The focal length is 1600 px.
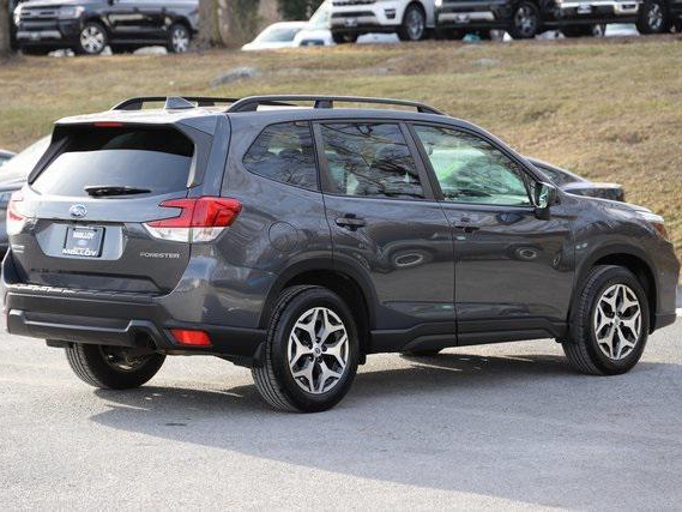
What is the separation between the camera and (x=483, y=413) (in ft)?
29.3

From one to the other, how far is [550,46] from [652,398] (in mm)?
22304

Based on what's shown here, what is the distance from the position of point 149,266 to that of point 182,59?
94.0 ft

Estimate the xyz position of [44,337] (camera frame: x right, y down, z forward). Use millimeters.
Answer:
(-1637, 451, 8817)

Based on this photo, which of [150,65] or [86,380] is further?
[150,65]

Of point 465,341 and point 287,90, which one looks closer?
point 465,341

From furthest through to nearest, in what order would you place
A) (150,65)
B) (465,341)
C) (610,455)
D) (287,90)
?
(150,65), (287,90), (465,341), (610,455)

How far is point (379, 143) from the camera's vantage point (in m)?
9.32

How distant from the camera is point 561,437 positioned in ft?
26.9

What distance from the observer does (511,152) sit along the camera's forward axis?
996 centimetres

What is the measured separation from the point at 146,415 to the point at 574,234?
2.98 meters

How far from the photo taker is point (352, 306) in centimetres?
912

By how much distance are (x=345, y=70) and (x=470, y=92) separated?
4.77 metres

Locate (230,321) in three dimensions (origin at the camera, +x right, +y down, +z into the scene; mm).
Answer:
(-580, 347, 8390)

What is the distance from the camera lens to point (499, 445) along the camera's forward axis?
7.98 meters

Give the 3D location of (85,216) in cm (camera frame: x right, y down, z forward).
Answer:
(-138, -21, 861)

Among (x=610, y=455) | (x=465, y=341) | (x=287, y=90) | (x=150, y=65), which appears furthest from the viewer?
(x=150, y=65)

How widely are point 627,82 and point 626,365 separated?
1690 centimetres

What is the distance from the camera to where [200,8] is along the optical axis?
3778cm

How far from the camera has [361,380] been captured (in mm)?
10125

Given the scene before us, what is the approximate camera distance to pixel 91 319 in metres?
8.51

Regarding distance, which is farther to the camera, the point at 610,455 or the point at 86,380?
the point at 86,380

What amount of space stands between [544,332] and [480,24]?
23626mm
